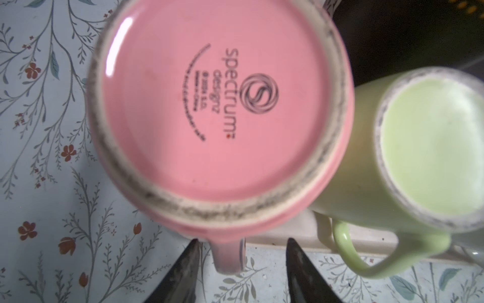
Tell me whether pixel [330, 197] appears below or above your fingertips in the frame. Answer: above
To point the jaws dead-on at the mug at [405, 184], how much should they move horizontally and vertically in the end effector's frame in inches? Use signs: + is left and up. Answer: -2.4, 2.0
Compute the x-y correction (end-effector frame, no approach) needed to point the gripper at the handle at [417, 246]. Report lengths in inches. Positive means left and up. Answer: -3.0, 0.8
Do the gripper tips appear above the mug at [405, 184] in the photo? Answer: no
